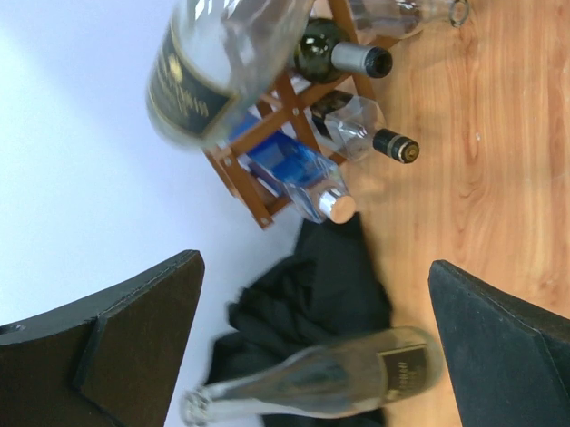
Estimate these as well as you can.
Would moving the wine bottle seen at 234,33 leftward in the camera view bring it horizontally closer to the dark green bottle seen at 328,57?
No.
From the camera's view, to catch the wine bottle seen at 234,33 before it topples sideways into the dark green bottle seen at 328,57, put the support on its right or left side?
Right.
